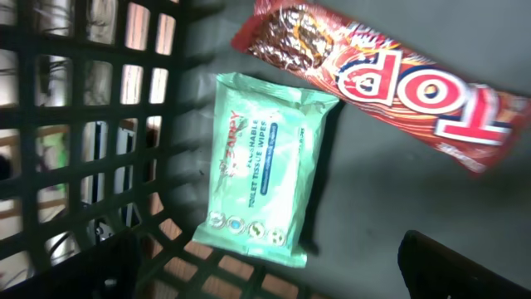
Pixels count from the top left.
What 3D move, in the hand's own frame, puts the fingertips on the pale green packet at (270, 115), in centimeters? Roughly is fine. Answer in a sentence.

To bring the fingertips to the pale green packet, the gripper must move 0 centimeters to the right, 2 centimeters up and 10 centimeters forward.

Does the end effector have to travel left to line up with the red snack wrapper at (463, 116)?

No

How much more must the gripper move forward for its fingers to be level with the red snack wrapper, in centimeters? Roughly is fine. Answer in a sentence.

The axial distance from the jaws to the red snack wrapper is 7 centimeters.

